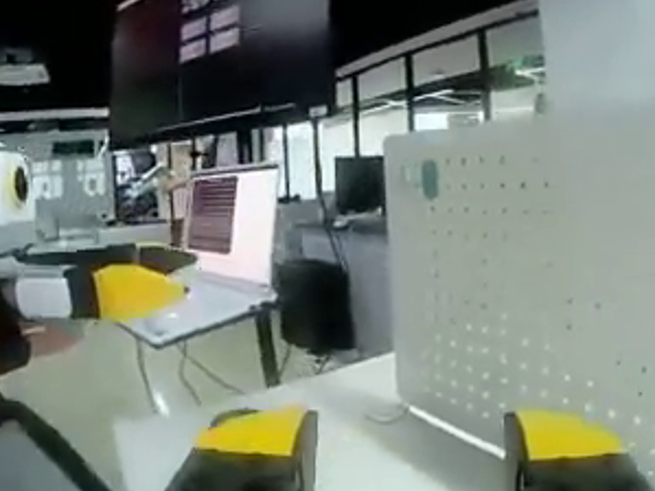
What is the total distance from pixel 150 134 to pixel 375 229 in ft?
6.60

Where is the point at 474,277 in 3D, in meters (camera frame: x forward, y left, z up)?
(0.472, -0.154, -0.035)

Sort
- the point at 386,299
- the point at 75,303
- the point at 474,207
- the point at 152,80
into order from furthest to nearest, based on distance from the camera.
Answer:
the point at 386,299
the point at 152,80
the point at 474,207
the point at 75,303

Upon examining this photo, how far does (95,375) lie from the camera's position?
254.8 centimetres

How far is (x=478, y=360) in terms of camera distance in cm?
48.1

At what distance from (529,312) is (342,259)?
2.49 meters

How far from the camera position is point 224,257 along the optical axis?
93.5 centimetres

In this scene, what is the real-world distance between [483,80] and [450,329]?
399.0 centimetres

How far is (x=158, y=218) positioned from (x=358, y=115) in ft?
8.49

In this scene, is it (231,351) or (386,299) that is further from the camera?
(231,351)

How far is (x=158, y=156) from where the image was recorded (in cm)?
523.1

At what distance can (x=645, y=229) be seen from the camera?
0.30 meters

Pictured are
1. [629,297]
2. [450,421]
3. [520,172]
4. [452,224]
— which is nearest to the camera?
[629,297]

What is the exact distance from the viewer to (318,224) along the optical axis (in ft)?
10.58

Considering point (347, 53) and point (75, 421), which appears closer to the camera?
point (75, 421)

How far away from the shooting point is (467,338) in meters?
0.49

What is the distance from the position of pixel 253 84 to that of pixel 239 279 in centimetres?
36.8

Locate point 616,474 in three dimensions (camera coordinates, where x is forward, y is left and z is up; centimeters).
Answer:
(6.4, -4.9, -4.4)

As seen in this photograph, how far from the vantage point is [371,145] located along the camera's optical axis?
531.8cm

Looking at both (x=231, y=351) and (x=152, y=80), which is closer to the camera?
(x=152, y=80)

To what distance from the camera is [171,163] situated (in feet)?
16.27

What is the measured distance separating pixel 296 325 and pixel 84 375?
1.44 meters

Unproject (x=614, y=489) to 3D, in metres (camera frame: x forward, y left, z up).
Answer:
(0.060, -0.046, -0.044)
